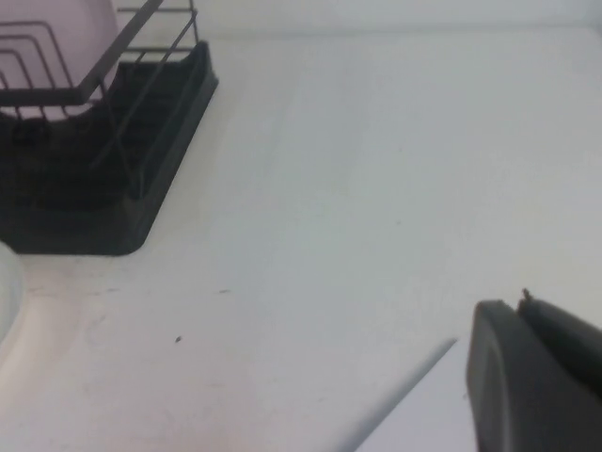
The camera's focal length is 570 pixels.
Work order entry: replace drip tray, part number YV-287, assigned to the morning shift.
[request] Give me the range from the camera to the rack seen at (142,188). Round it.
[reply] 45 cm.
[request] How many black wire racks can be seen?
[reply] One
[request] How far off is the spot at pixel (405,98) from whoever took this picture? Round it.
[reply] 60 cm.
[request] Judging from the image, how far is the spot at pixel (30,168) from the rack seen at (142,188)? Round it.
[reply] 9 cm.
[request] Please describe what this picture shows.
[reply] A pale surface with a black rack holding something pinkish at the upper left, part of a rounded white object at the left edge, a flat whitish object near the bottom, and a dark gripper at the lower right.
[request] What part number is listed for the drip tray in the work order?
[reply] YV-287
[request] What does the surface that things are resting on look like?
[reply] It is a plain, pale surface with a few small dark marks on it.
